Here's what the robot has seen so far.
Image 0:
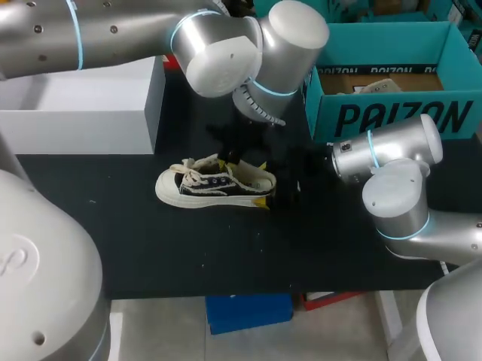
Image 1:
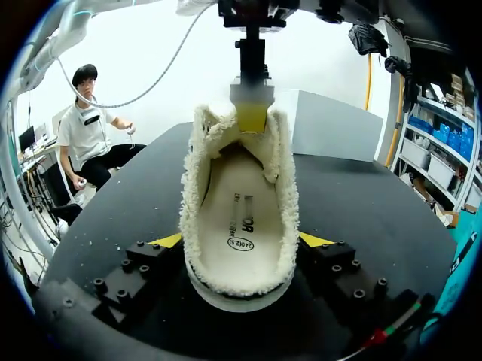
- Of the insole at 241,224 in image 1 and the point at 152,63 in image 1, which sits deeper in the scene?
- The point at 152,63 in image 1
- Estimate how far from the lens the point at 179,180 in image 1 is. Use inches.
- 8.4 in
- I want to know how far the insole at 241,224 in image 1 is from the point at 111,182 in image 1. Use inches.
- 8.9 in
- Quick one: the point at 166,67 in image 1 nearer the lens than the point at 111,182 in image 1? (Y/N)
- N
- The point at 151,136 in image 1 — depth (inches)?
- 50.7 in
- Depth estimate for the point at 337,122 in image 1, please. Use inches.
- 11.7 in
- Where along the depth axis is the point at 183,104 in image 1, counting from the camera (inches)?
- 46.5 in
